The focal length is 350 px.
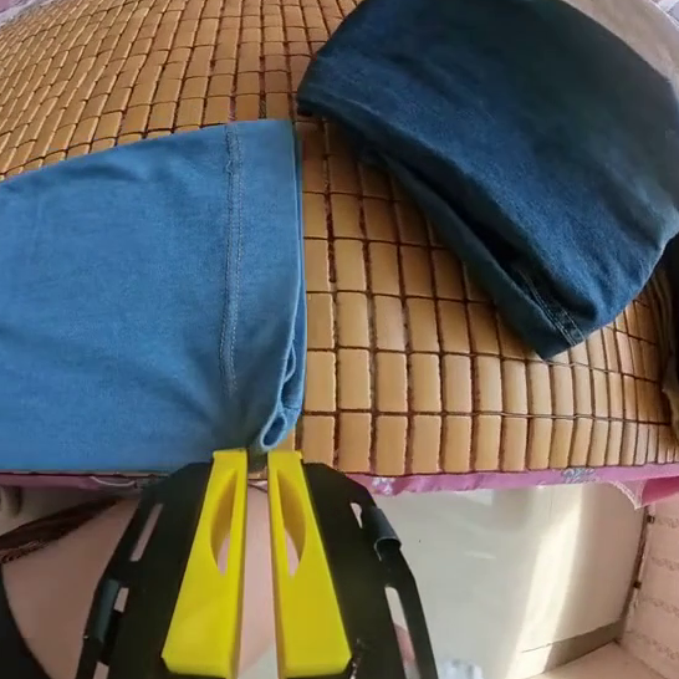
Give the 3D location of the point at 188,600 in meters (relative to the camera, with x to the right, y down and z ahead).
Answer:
(-0.029, 0.051, 0.051)

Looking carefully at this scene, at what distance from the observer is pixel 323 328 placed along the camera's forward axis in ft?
0.790

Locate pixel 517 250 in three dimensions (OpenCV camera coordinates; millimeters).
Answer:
(119, -64, 225)

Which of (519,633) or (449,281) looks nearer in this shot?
(449,281)

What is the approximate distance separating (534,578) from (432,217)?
1.049 m

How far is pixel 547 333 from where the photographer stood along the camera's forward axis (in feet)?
0.779

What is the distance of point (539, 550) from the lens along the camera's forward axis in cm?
81.2

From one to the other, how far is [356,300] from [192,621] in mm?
224

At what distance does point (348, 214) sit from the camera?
27.0 centimetres

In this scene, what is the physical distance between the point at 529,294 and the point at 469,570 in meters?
0.833

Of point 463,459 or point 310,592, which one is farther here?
point 463,459

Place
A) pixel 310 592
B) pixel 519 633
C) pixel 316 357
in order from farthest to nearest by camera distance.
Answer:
pixel 519 633, pixel 316 357, pixel 310 592

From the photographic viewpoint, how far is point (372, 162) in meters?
0.265

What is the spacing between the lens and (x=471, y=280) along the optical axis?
0.908 ft

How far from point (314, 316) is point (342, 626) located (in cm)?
20.3

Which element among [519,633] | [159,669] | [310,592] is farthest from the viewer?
[519,633]

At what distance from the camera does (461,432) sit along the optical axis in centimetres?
24.2

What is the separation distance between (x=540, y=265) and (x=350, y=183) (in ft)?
0.495

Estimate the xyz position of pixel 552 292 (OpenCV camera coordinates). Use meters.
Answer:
(0.149, -0.041, 0.230)

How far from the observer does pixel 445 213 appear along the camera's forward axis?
9.13 inches

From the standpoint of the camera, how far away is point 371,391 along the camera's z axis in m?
0.239

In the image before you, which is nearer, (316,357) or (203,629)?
(203,629)

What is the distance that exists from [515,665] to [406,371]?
1.159 meters
